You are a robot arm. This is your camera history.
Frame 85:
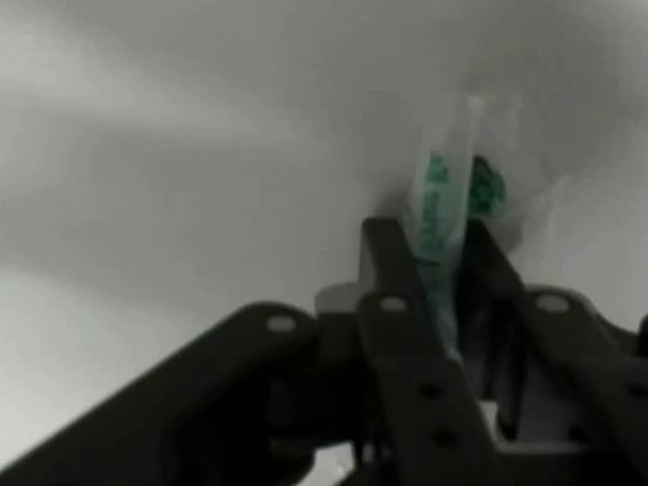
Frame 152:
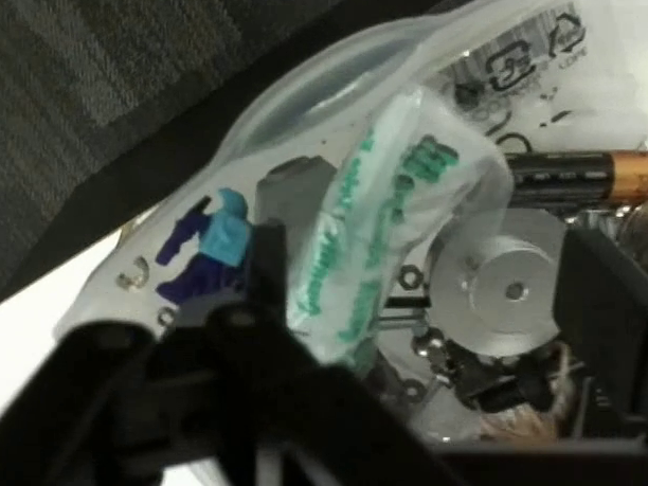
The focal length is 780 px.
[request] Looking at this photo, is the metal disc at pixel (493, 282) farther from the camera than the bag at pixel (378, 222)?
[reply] Yes
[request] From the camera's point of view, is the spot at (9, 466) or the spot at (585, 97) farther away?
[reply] The spot at (585, 97)
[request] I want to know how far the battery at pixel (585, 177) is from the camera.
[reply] Approximately 20.5 cm
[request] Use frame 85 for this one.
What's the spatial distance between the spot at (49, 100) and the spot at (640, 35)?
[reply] Approximately 13.7 cm
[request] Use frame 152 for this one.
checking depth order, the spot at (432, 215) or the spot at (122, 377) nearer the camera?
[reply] The spot at (122, 377)
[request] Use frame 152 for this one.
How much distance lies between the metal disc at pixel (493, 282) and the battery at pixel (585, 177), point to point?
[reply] Approximately 3.6 cm
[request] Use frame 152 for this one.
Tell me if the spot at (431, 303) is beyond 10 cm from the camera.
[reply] Yes
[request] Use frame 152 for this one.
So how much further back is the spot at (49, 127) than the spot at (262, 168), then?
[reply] Approximately 93.1 cm
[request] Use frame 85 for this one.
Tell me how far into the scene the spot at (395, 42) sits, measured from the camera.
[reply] Approximately 17.7 cm
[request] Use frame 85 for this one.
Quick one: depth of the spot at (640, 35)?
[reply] Approximately 18.9 cm
